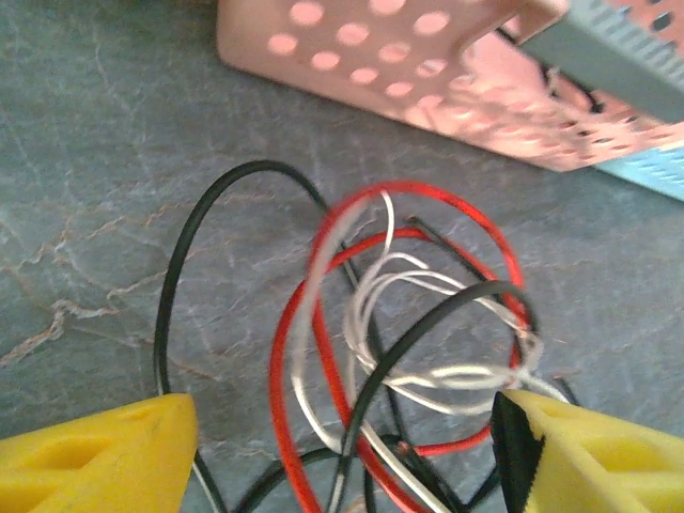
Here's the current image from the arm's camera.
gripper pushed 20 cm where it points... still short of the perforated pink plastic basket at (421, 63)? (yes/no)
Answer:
No
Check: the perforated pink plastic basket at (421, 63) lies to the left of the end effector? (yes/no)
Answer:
No
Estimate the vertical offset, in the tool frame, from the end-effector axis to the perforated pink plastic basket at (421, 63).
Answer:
7.0 cm up
